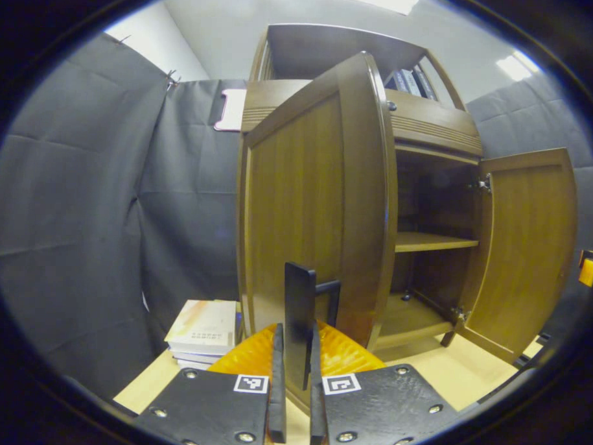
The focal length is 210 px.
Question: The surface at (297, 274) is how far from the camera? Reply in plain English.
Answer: 13.0 cm.

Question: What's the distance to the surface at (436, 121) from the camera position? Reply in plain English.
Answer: I'd say 36.0 cm.

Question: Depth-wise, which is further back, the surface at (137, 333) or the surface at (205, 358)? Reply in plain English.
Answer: The surface at (137, 333) is the farther one.

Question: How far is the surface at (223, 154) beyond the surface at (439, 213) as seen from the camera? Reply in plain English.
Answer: That's about 37.3 cm.

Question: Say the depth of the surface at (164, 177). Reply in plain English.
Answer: The camera is 84.3 cm from the surface at (164, 177).

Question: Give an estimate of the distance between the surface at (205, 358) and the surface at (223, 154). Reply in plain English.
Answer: Looks like 98.6 cm.

